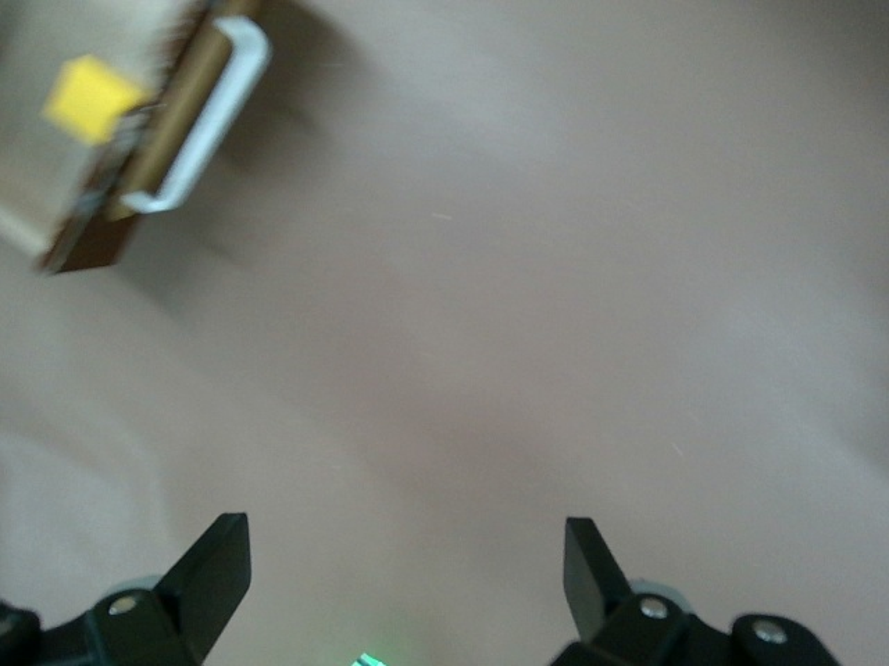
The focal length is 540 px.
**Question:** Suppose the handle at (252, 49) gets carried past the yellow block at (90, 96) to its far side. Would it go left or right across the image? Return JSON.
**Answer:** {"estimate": "left"}

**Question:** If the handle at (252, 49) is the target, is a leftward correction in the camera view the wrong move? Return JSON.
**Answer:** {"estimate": "no"}

